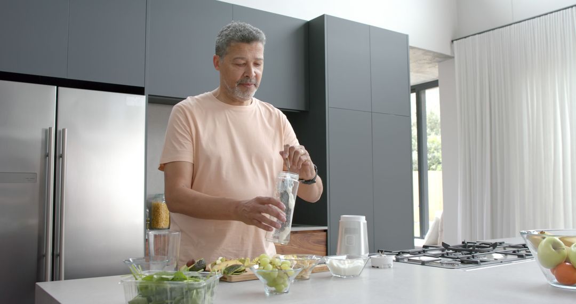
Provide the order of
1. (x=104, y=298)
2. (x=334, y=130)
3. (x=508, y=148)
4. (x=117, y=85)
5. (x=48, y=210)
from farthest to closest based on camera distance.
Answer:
(x=508, y=148) > (x=334, y=130) > (x=117, y=85) > (x=48, y=210) > (x=104, y=298)

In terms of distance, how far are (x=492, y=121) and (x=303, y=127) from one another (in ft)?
6.40

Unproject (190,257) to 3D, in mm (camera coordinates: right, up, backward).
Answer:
(-348, -377, -1780)

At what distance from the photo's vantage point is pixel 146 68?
3.05m

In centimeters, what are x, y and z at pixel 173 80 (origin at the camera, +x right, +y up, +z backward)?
(-73, 46, -320)

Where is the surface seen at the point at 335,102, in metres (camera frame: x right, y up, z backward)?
(0.36, 0.37, -3.76)

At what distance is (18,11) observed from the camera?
2.67m

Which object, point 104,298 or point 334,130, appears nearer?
point 104,298

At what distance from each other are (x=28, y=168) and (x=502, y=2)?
4268 millimetres

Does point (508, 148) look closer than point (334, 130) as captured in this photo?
No

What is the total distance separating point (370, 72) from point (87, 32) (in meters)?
2.16

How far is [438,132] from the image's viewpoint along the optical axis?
5.74 m

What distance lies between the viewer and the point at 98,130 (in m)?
2.77

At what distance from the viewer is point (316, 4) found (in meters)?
4.32

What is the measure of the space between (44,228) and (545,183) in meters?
3.83

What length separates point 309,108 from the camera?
151 inches

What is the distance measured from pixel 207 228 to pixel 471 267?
0.91 m

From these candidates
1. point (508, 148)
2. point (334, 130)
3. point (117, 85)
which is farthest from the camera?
point (508, 148)

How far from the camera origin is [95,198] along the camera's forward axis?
273cm

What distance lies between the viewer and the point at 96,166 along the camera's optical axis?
108 inches

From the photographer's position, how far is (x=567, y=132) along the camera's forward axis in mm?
4098

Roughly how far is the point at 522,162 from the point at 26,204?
12.7ft

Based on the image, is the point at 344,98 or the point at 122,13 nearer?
the point at 122,13
